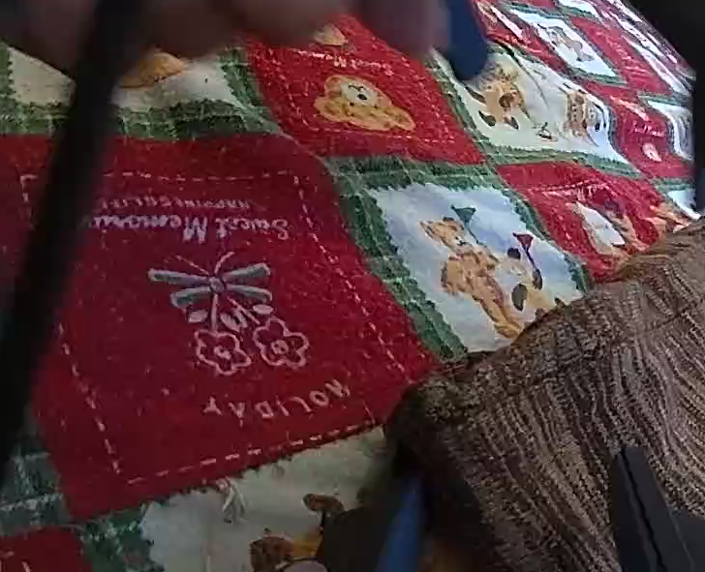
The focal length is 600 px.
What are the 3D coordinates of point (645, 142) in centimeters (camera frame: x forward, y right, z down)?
(37.6, 20.2, -10.5)

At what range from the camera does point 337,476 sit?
11.4cm

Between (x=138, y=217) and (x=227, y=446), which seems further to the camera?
(x=138, y=217)

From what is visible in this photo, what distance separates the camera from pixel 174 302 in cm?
12.1

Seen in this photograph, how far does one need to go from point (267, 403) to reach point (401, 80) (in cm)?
15.9

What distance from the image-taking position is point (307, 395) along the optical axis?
0.12 m

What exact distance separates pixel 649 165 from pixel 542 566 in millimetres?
330

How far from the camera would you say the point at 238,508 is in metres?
0.10

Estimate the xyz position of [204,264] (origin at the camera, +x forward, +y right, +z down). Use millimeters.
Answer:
(131, -33, -5)

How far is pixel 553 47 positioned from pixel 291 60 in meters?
0.27

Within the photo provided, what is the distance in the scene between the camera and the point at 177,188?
0.456ft

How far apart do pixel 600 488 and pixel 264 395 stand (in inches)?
2.97

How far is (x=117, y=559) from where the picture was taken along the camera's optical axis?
8.5cm

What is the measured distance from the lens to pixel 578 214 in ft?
0.79

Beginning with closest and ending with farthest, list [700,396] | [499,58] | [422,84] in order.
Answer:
[700,396]
[422,84]
[499,58]

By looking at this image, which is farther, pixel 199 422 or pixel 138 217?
pixel 138 217

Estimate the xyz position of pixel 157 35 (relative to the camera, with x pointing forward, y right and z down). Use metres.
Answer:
(0.085, -0.033, -0.039)

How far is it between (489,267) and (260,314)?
8.3cm

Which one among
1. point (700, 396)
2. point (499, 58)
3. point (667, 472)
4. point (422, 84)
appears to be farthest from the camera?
point (499, 58)

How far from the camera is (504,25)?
34.6 centimetres

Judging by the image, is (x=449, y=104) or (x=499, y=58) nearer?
(x=449, y=104)

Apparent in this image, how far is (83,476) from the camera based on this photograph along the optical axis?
9.2 centimetres

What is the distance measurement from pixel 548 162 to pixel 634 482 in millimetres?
194
